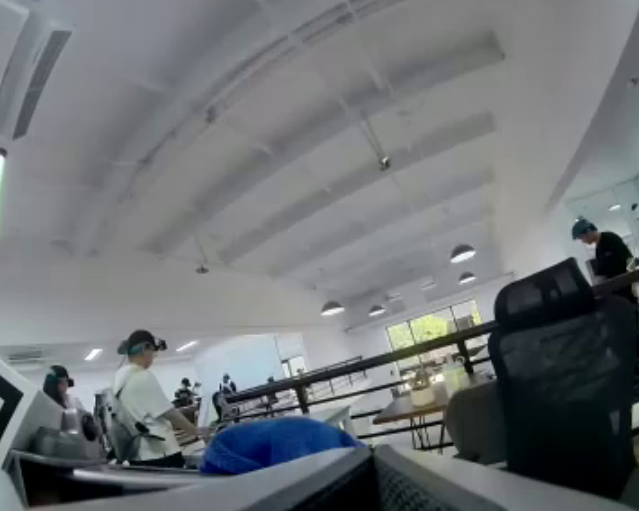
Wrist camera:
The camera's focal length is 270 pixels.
Operator: In this picture, how far from the camera is the chair at pixel column 567, row 371?
Robot: 1.8 feet
Operator: In this picture, how far from the camera is the surface at column 492, row 137?
Robot: 12.0 feet
Operator: In this picture, how far from the camera is the surface at column 438, row 288?
Robot: 19.5 feet
Operator: In this picture, how far from the camera is the surface at column 551, row 211?
Robot: 9.8 feet
Operator: In this picture, how far from the camera is the surface at column 409, row 108?
Robot: 10.3 feet
Operator: In this picture, how far from the camera is the surface at column 231, row 242?
Robot: 16.9 feet
